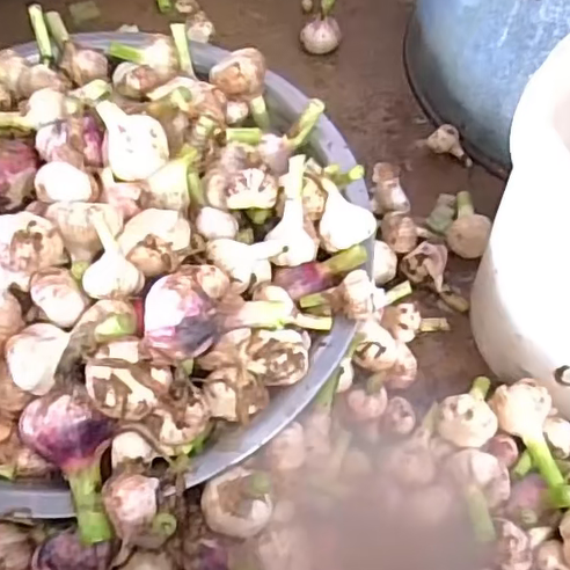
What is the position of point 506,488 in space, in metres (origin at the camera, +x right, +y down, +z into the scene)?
(0.210, 0.193, 0.614)

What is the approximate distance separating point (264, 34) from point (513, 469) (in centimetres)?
73.2

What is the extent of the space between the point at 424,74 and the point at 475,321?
1.311 ft

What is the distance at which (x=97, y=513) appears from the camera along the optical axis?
0.50 metres

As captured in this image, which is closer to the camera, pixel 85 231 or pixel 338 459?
pixel 85 231

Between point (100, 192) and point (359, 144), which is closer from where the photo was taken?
point (100, 192)

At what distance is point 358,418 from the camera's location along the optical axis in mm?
675

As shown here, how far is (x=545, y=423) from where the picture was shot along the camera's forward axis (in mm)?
672

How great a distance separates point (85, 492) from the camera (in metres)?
0.51

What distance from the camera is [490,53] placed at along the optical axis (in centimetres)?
79.2

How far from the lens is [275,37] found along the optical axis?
1.01 metres

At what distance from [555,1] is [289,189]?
353 millimetres

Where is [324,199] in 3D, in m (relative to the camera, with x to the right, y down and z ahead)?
(0.039, -0.082, 0.631)

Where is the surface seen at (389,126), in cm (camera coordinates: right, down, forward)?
(15.3, -23.1, 95.4)

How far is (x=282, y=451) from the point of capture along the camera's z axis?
0.55 m

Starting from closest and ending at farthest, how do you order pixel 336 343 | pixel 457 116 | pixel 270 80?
pixel 336 343 < pixel 270 80 < pixel 457 116

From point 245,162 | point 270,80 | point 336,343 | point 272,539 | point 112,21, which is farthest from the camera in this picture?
point 112,21

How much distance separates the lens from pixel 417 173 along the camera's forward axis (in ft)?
2.99

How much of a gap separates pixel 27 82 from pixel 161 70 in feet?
0.48

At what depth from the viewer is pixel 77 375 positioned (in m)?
0.51

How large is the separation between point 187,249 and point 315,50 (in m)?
0.56

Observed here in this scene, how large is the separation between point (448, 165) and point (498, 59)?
6.51 inches

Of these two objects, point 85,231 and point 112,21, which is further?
point 112,21
